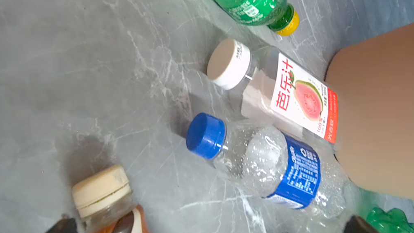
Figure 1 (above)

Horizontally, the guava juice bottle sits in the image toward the right.
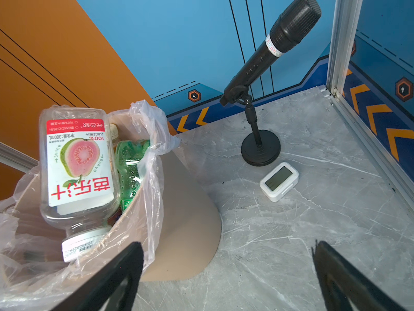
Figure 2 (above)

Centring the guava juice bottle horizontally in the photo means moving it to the right.
